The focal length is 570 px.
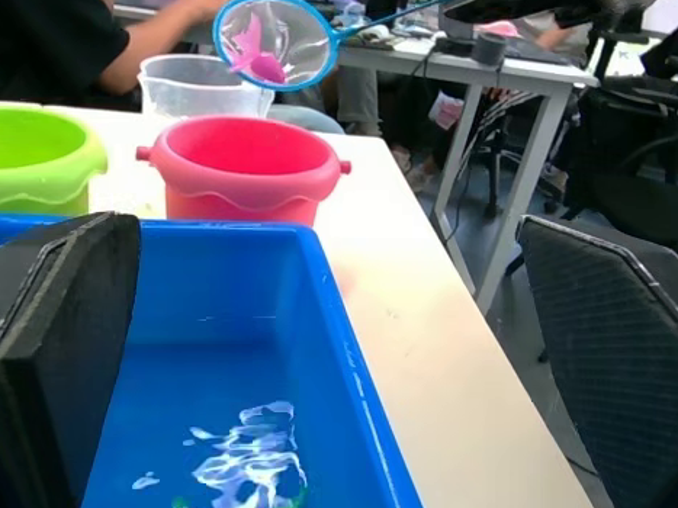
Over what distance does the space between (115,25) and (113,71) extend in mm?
74

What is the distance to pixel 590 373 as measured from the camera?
0.264 ft

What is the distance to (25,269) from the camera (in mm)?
65

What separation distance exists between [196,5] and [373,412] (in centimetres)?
92.3

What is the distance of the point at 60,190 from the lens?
0.294 metres

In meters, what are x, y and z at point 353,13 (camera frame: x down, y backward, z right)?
(-0.542, -1.292, 0.030)

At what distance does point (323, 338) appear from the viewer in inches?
9.11

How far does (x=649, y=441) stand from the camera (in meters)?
0.069

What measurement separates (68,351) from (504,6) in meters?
0.350

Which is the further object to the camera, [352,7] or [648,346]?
[352,7]

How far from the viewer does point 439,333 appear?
0.388 metres

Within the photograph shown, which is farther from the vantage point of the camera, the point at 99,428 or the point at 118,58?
the point at 118,58

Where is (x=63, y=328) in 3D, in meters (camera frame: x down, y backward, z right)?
(0.008, -0.062, -0.031)

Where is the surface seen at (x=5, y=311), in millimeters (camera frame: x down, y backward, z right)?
(6, -59, -36)

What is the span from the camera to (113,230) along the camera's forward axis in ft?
0.264

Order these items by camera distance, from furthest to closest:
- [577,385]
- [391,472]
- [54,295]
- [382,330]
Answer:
[382,330], [391,472], [577,385], [54,295]

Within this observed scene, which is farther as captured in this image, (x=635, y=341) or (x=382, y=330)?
(x=382, y=330)

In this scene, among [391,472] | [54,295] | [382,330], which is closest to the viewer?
[54,295]

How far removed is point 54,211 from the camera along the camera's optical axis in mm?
294

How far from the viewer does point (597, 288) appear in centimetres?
7.9

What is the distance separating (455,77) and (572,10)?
0.888 metres
